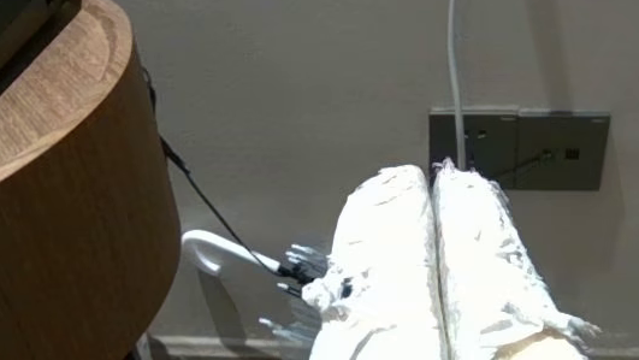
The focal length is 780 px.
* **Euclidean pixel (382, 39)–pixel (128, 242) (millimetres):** 356
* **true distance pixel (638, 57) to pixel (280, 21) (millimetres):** 331
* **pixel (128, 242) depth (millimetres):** 471
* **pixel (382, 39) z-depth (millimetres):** 732
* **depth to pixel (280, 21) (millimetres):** 737
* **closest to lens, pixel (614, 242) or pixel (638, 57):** pixel (638, 57)
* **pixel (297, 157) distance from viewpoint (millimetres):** 827
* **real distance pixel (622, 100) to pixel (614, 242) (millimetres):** 181
